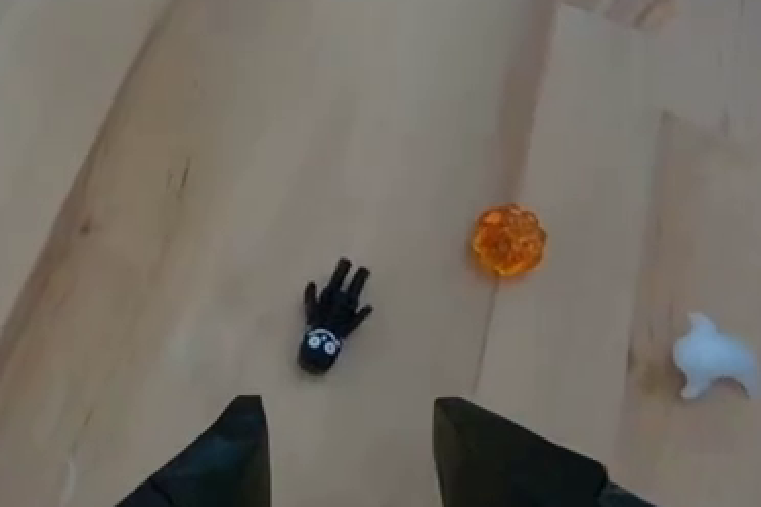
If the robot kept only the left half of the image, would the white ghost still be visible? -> no
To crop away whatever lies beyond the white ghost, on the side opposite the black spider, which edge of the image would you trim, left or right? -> right
